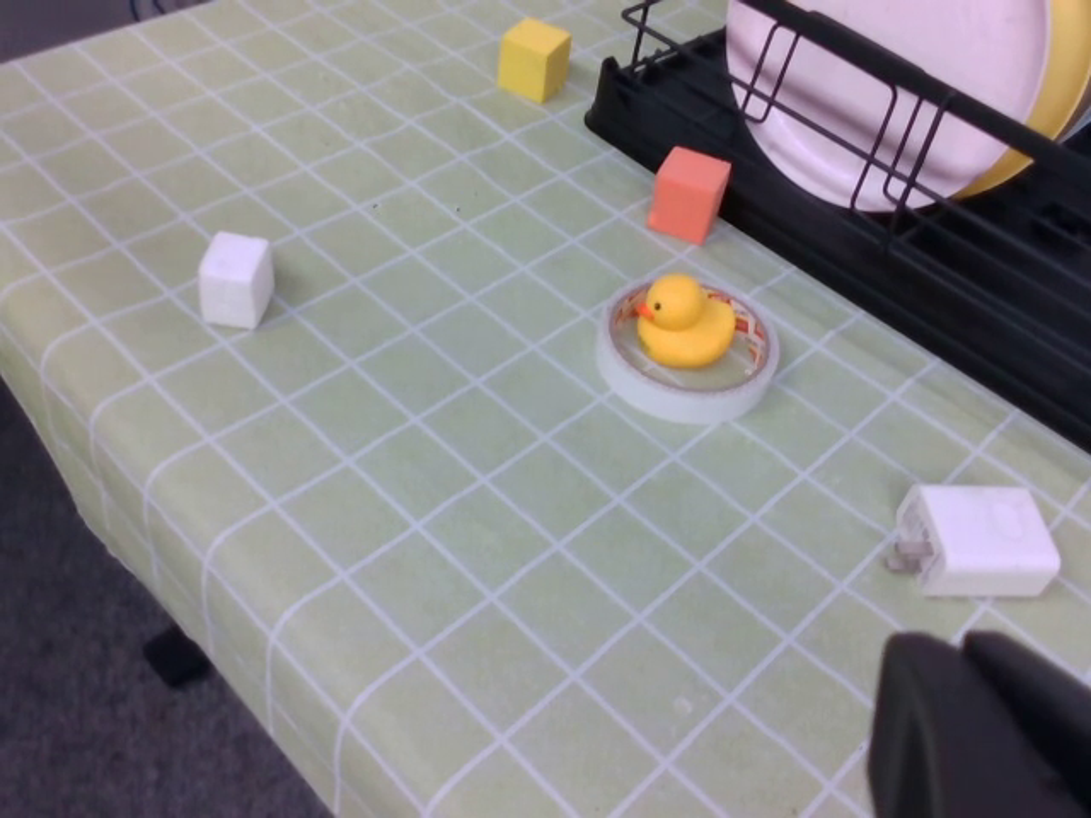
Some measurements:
Viewed in portrait after an anticlockwise quarter-turn, does the white adapter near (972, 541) lie toward the bottom or top?
top

If this photo were mirrored by mistake, on which side of the white adapter would the tape roll appear, left or right?
right

To slip past the tape roll without contact, should the gripper travel along the left or right part of the frame?
left

